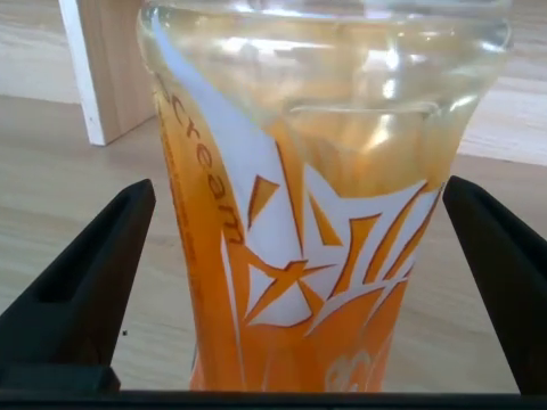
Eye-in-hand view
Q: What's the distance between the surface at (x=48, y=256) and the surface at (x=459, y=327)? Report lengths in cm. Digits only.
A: 23.8
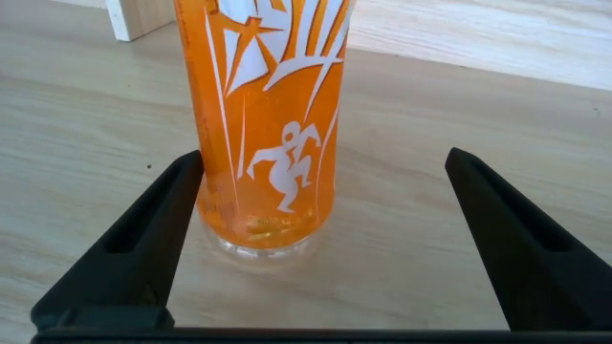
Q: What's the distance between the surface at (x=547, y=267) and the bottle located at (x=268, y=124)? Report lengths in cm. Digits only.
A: 8.3
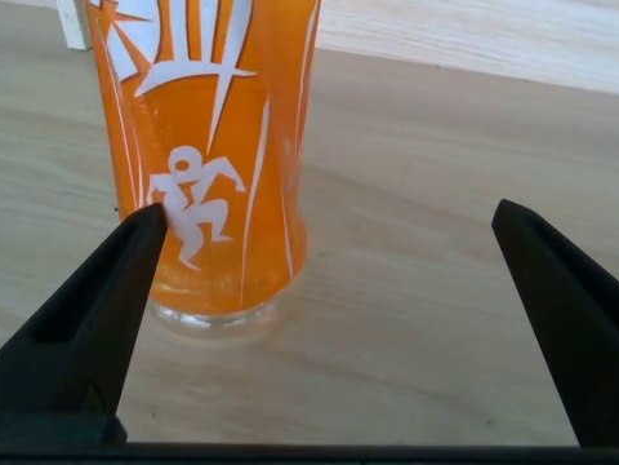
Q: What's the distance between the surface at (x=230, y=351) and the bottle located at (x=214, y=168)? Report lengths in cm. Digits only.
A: 7.5
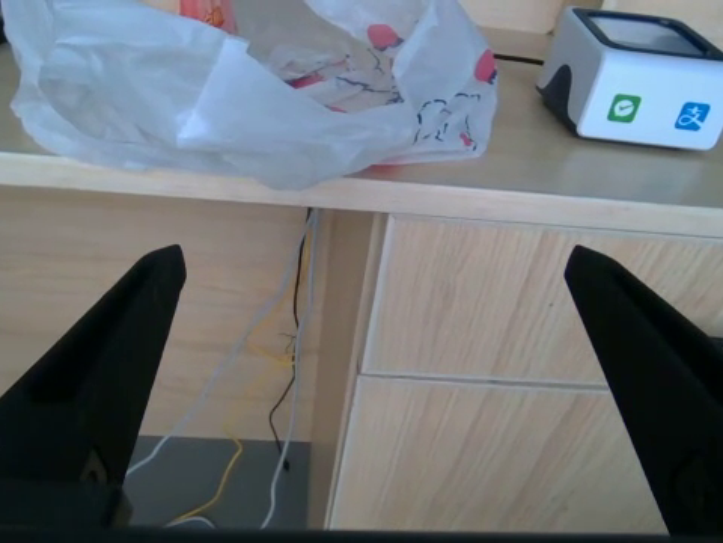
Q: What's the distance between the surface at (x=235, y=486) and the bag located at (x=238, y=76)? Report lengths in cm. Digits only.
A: 98.5
